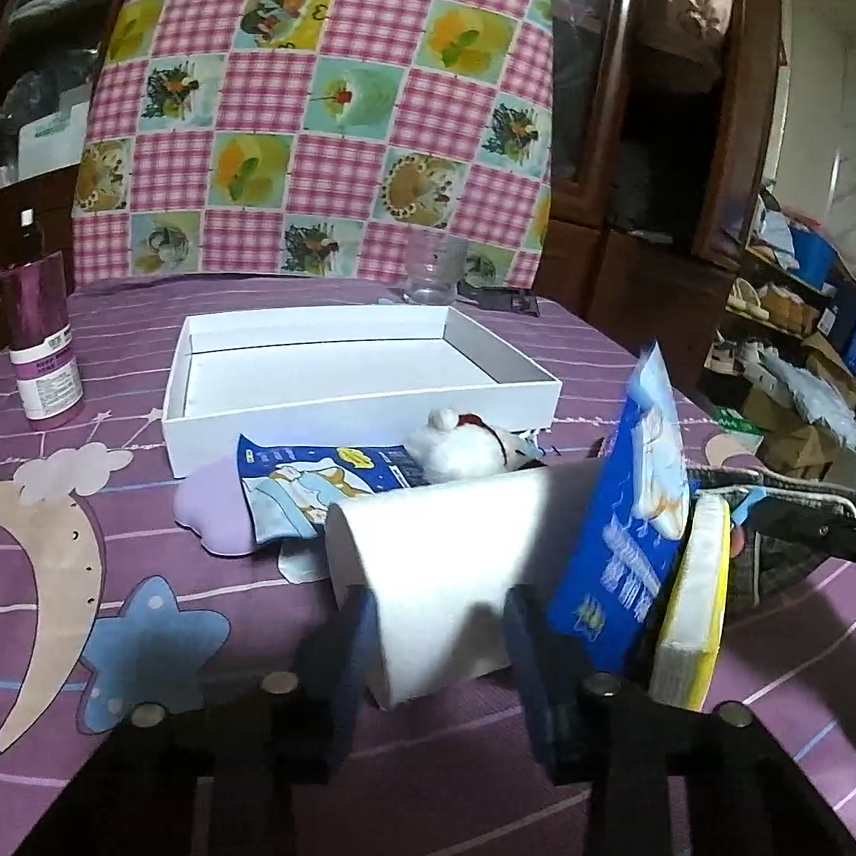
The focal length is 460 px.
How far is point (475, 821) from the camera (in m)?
0.14
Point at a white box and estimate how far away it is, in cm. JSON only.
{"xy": [286, 375], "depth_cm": 37.1}
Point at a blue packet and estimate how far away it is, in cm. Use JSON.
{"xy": [623, 562], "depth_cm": 14.4}
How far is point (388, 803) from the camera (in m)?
0.14
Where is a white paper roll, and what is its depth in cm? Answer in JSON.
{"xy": [442, 552], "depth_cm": 15.4}
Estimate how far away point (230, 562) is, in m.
0.22
